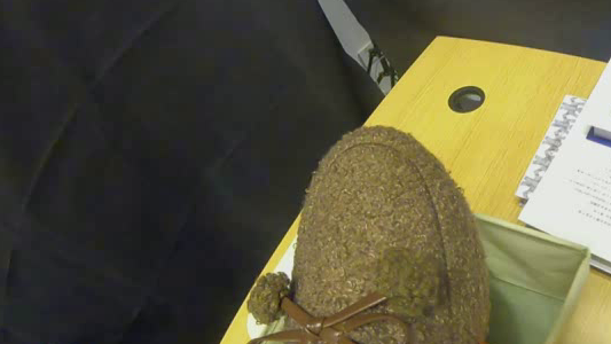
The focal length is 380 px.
Q: Could you estimate how far the brown fuzzy shoe at pixel (x=390, y=265) is from the camera? Answer in a sentence.
A: From the lens, the brown fuzzy shoe at pixel (x=390, y=265) is about 11.5 cm away.
Q: Find the depth of the surface at (x=326, y=309). Answer in a sentence.
A: Measured from the camera, the surface at (x=326, y=309) is 11.8 cm away.
Q: Depth ordering question: the surface at (x=396, y=192) in front of the surface at (x=200, y=204) relative to the camera? Reply YES or NO.
A: YES
